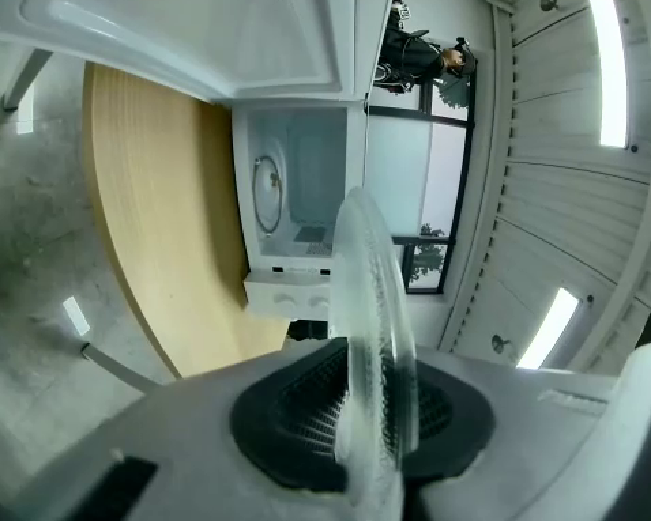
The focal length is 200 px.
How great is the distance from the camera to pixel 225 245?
0.38 metres

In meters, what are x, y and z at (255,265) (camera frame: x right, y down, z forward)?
(-0.152, 0.013, 0.438)

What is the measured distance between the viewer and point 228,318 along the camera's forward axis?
39.5cm

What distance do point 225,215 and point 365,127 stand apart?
296 millimetres

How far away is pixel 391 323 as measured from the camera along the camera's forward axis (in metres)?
0.09

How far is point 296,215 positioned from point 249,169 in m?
0.25

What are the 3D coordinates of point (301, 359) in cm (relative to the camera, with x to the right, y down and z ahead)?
(-1.1, 4.5, 8.9)

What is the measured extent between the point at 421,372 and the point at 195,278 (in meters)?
0.33

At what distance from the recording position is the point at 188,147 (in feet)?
0.80

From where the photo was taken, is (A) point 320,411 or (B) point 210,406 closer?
(B) point 210,406

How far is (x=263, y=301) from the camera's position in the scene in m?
0.44

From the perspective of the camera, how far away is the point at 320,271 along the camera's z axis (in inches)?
16.80

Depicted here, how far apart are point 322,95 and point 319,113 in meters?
0.08

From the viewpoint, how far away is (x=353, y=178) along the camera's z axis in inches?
13.02

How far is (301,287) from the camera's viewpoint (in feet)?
1.35

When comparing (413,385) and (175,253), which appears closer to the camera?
(413,385)

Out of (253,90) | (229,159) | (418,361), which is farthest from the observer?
(229,159)

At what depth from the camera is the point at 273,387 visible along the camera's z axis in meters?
0.07

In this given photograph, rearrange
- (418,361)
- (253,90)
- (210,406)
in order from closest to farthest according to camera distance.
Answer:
(210,406), (418,361), (253,90)

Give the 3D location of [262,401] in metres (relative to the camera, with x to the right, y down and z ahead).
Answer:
(-0.022, 0.047, 0.062)

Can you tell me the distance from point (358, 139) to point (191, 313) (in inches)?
15.22

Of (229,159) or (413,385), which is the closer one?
(413,385)

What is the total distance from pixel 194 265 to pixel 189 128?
0.675 feet
